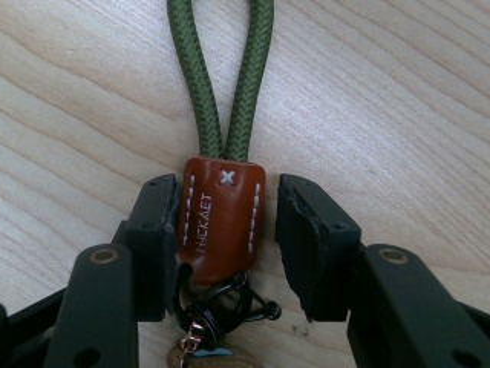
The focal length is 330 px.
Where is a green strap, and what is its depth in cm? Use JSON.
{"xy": [207, 111], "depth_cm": 9.9}
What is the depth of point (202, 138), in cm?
9.6
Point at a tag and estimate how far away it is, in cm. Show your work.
Pixel: (222, 184)
Endpoints: (213, 284), (226, 161)
Span in pixels = sqrt((226 - 213)^2 + (284 - 161)^2) = 124 px
True span: about 3.2 cm
Distance = focal length * true span / span in pixels = 330 * 3.2 / 124 = 8.5 cm
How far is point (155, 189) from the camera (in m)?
0.084
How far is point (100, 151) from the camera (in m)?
0.108
